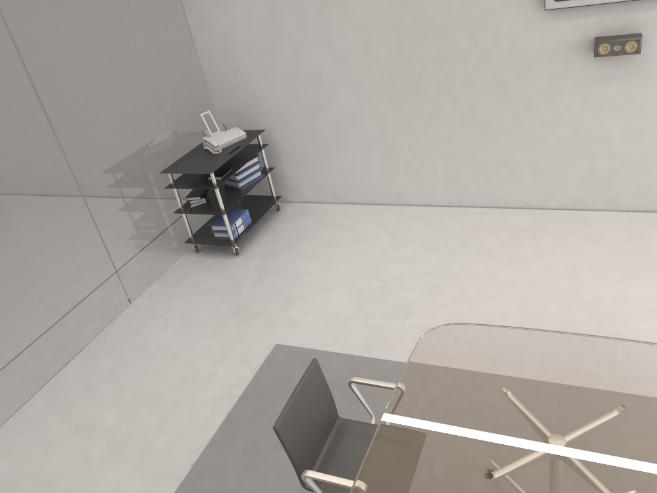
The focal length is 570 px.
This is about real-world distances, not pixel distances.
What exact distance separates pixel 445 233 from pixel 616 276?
4.63 ft

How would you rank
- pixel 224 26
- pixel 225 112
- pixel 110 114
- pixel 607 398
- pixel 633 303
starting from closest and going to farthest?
pixel 607 398
pixel 633 303
pixel 110 114
pixel 224 26
pixel 225 112

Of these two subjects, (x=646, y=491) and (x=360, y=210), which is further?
(x=360, y=210)

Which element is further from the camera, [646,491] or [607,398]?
[607,398]

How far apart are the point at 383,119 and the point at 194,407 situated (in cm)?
295

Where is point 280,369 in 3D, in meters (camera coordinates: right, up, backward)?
(-0.32, -0.82, -3.82)

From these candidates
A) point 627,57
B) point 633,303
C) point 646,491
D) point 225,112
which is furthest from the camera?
point 225,112

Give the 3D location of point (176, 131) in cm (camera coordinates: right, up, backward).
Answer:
(-141, 106, -528)

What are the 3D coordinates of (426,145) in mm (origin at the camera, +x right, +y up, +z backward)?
(874, 903, -5085)

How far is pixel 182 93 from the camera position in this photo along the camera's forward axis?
532 cm

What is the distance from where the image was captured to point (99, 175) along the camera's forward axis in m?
4.48

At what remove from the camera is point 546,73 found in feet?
14.4

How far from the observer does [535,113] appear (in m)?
4.57

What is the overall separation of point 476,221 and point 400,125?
1.09 metres

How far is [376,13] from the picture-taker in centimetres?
463

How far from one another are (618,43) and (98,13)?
3848 mm

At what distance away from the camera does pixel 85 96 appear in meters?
4.32

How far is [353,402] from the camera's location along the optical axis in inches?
136

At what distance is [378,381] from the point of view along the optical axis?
105 inches

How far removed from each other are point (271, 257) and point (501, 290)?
6.69 feet

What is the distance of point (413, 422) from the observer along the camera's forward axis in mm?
2328

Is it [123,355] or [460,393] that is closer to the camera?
[460,393]

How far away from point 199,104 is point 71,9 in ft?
5.15
